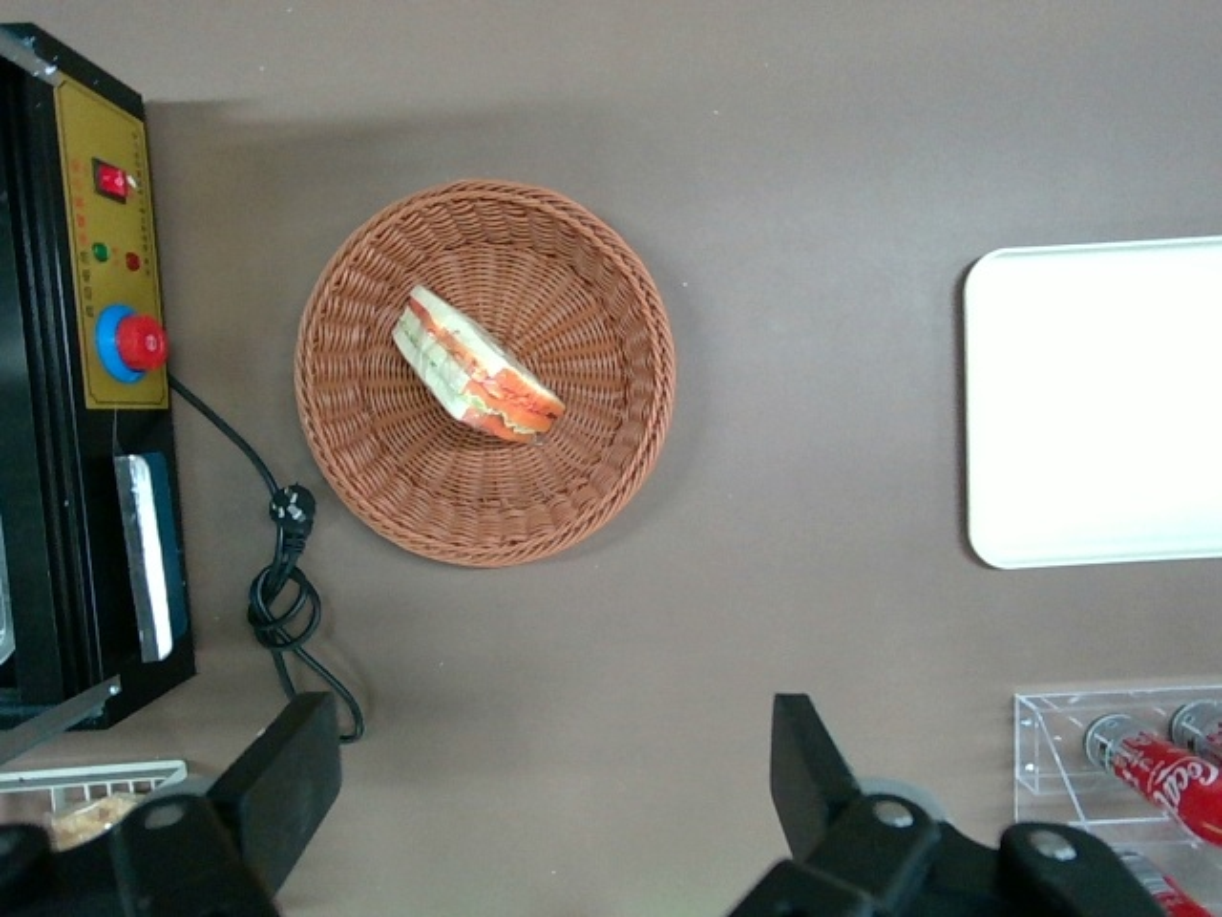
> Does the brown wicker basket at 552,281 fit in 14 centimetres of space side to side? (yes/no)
no
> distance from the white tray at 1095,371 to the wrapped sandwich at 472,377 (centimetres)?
Looks like 51.1 centimetres.
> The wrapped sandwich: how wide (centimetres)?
5.6 centimetres, roughly.
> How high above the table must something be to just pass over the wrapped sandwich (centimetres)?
It reaches 13.1 centimetres.
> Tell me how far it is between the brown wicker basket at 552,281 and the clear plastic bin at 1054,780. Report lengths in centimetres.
Around 60.9 centimetres, point to point.
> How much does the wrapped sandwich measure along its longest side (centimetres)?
It measures roughly 14.2 centimetres.
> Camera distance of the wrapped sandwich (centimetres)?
That's 49.5 centimetres.
